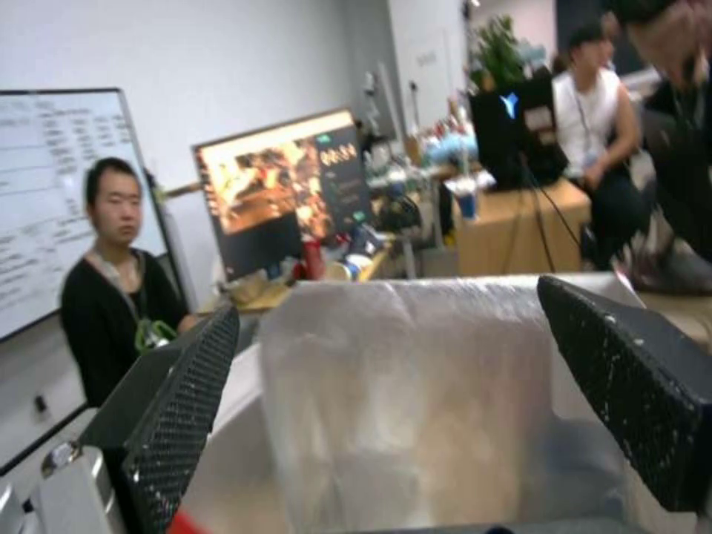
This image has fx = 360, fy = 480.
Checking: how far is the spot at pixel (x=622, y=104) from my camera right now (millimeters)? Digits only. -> 2067
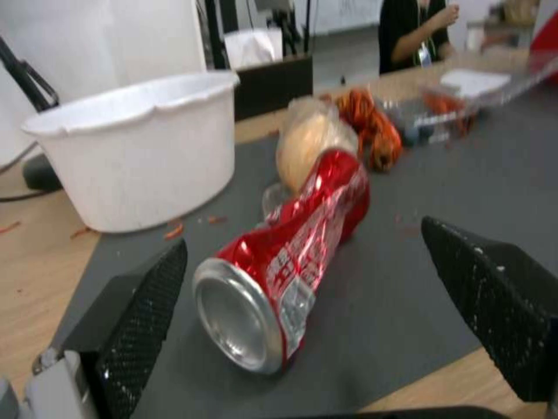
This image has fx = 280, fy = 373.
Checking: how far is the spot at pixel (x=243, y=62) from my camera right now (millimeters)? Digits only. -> 612
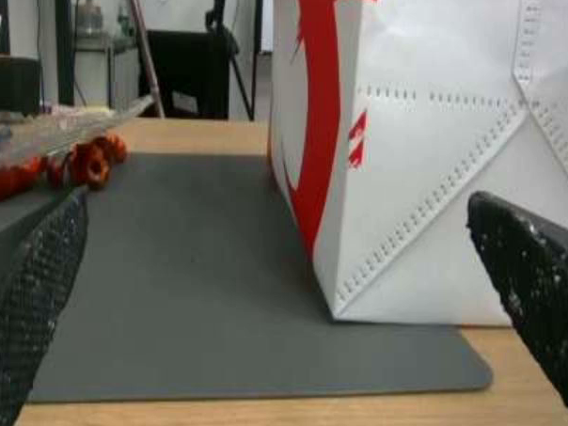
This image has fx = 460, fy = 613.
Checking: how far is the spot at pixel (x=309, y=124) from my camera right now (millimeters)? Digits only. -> 304
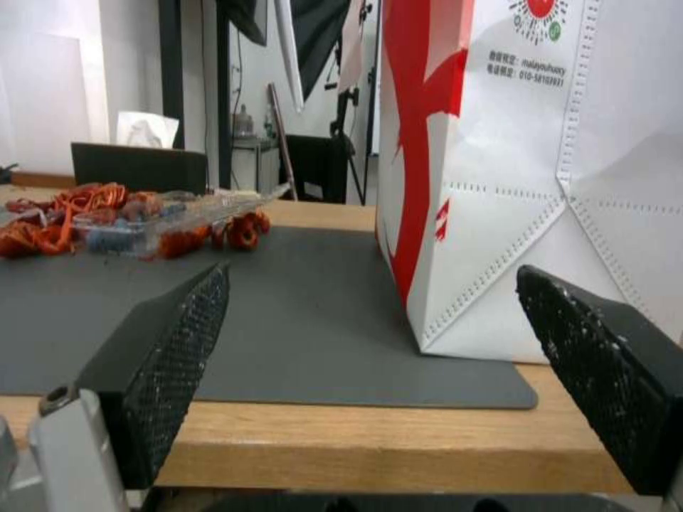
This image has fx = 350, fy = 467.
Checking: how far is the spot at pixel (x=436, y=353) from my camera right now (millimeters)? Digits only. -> 268
